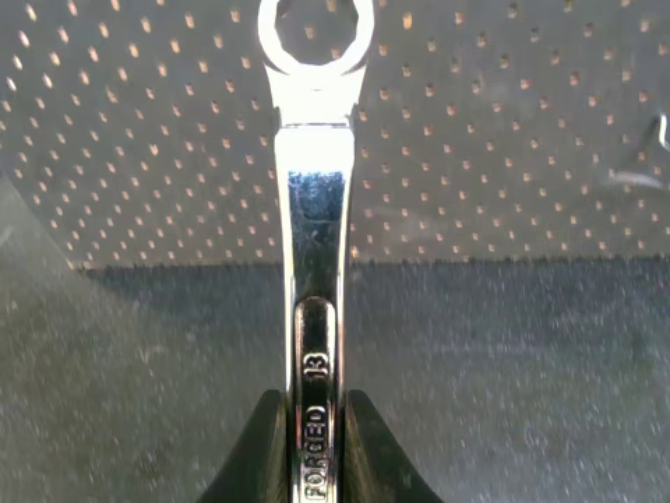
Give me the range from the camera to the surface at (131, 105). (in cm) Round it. approx. 28 cm
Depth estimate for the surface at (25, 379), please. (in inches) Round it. approx. 13 in
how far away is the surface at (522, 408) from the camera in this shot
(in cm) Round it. approx. 30 cm
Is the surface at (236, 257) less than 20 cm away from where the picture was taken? no
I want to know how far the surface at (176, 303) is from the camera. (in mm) approx. 368 mm
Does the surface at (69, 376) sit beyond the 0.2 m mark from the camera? yes
